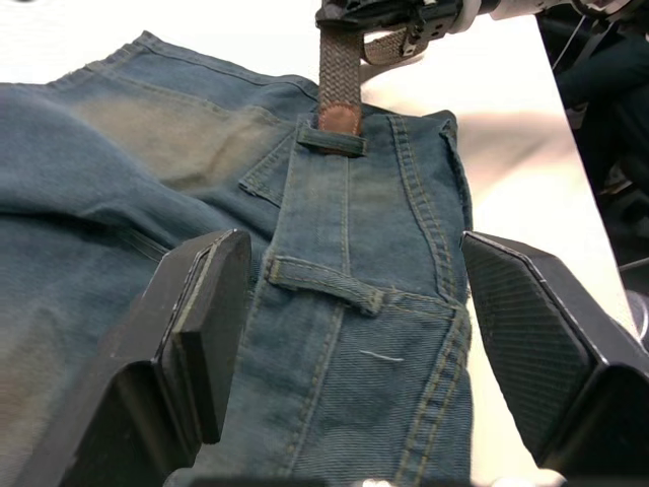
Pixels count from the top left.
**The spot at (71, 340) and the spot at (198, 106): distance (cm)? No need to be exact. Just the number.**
22

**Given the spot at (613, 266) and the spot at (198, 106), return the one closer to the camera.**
spot at (613, 266)

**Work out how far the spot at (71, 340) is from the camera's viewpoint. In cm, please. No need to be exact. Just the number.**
19

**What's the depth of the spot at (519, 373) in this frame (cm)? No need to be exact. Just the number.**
7

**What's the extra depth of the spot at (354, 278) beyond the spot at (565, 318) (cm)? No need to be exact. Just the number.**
15

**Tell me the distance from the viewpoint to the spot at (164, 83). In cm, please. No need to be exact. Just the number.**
36

